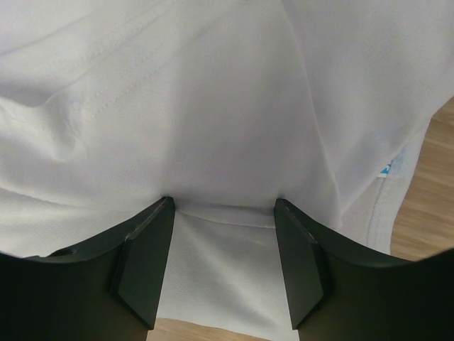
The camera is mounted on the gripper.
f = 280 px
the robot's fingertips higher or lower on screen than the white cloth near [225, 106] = lower
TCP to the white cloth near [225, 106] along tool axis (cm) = 3
